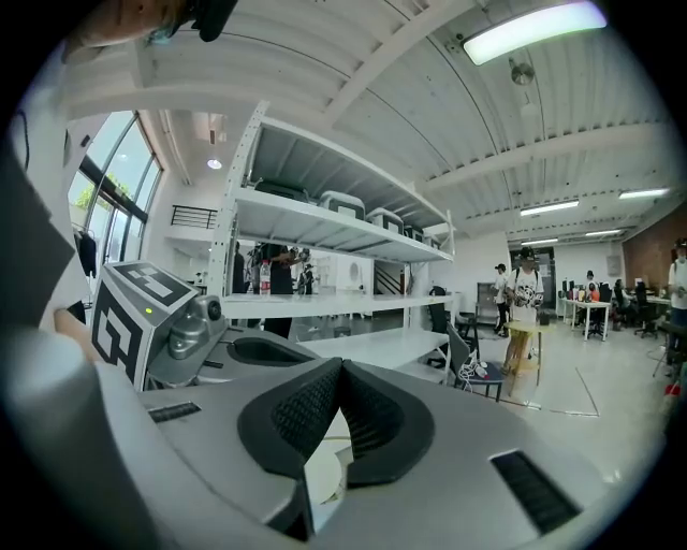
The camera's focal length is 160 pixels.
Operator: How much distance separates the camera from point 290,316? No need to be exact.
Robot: 59 centimetres.
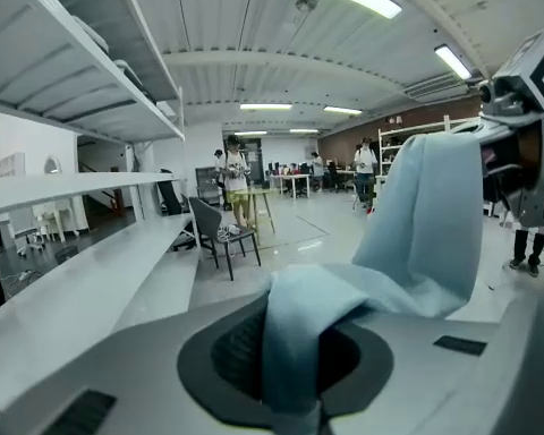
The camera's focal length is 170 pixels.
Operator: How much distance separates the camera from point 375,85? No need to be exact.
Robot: 266 centimetres.
